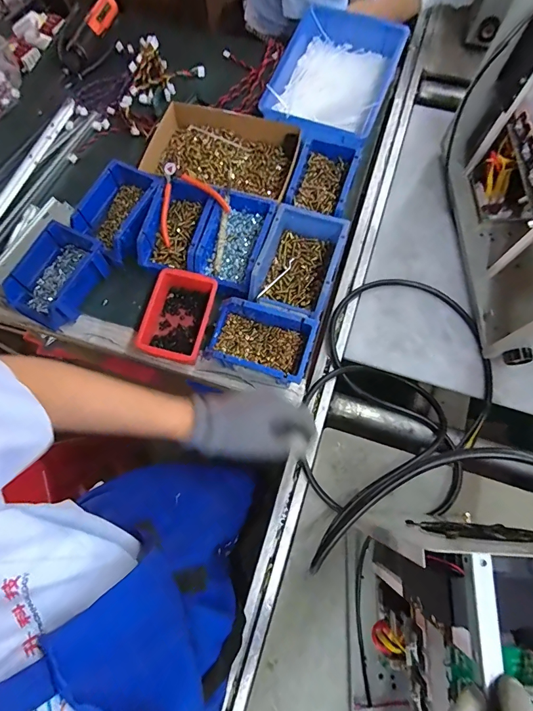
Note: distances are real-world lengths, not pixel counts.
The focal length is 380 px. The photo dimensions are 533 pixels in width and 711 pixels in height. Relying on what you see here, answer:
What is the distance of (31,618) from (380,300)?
64.0 cm

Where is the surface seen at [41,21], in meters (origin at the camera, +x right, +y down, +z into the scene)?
(-0.524, -0.775, 0.897)

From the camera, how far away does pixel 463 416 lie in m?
0.834

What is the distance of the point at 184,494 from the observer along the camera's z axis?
504 millimetres

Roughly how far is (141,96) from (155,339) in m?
0.546

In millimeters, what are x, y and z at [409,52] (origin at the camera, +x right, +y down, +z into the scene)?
(319, -674, 879)

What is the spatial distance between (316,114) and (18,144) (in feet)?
1.922

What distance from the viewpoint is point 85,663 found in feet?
0.666

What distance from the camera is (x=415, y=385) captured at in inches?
25.75

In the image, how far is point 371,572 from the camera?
21.13 inches

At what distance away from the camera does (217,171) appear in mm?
726

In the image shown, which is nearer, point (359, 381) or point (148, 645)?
point (148, 645)

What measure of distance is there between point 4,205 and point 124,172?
244mm

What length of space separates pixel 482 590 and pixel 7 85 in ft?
3.588

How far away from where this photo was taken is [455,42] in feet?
2.881

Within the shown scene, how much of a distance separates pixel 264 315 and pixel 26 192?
52.2 centimetres

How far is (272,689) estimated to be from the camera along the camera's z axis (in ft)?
1.681

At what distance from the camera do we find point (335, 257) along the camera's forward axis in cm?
59.9

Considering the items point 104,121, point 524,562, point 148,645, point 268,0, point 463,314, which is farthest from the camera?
point 268,0

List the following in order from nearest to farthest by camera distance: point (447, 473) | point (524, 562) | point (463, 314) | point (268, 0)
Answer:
point (524, 562), point (447, 473), point (463, 314), point (268, 0)

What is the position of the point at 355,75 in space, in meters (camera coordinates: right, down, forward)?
(0.180, -0.567, 0.794)

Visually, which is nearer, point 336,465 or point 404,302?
point 336,465

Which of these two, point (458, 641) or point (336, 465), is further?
point (336, 465)
